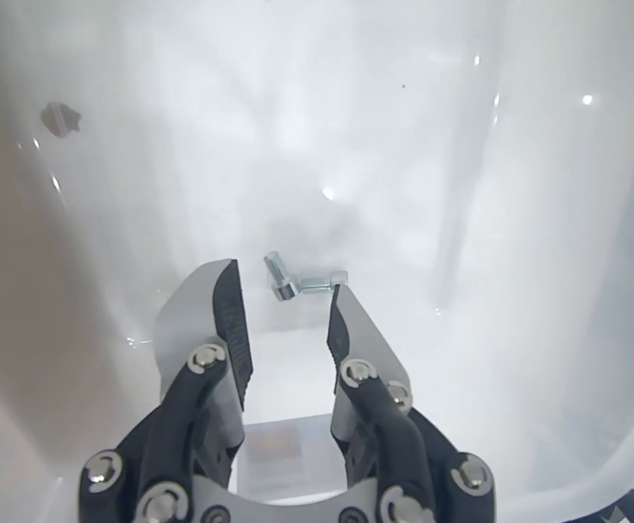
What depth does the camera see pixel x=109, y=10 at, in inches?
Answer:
4.2 in
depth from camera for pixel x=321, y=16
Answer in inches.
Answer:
4.9 in
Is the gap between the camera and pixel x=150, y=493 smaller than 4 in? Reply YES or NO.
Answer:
YES
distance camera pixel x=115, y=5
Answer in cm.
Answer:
10.6 cm
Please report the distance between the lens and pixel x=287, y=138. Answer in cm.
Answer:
14.0 cm
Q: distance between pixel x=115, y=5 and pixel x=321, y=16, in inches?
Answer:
2.8 in
